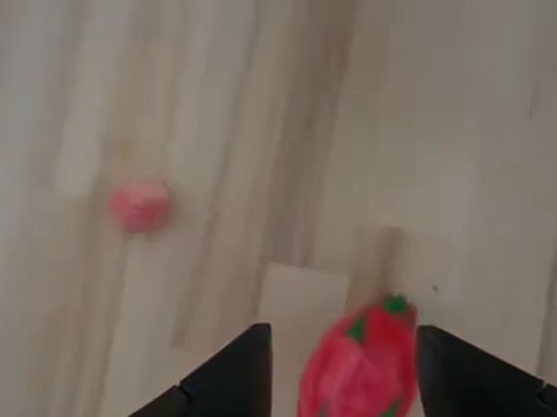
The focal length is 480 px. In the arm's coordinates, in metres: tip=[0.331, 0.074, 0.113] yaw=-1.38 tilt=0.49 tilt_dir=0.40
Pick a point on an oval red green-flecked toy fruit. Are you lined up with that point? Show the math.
Oval red green-flecked toy fruit: at (353, 385)
Going straight down, the gripper lands at: (351, 343)
Gap right in the picture ≈ 0.001 m
Gap up in the picture ≈ -0.016 m
Picture right, in the arm's axes = (cos(yaw), sin(yaw)) = (cos(-1.38), sin(-1.38)) = (0.190, -0.982)
Picture up, in the arm's axes = (-sin(yaw), cos(yaw)) = (0.982, 0.190)
Move = gap right × picture right + gap up × picture up = 0.001 × (0.190, -0.982) + (-0.016) × (0.982, 0.190) = (-0.016, -0.004) m
Target = tip + move = (0.331, 0.074) + (-0.016, -0.004) = (0.315, 0.070) m
Distance to move = √((-0.016)² + (-0.004)²) = 0.016 m
Lined up (within 0.02 m)? 0.016 < 0.02, so yes
